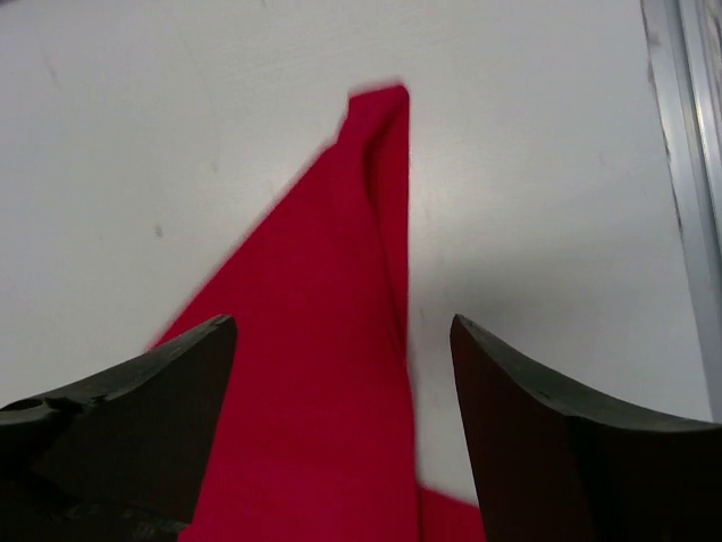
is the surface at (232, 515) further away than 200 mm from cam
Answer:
yes
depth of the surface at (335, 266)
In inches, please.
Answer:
approx. 13.6 in
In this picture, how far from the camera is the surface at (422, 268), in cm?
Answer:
approx. 34.2 cm
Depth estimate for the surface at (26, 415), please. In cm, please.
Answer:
approx. 6.6 cm
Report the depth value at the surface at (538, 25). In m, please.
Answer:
approx. 0.314 m
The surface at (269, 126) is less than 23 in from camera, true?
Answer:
yes
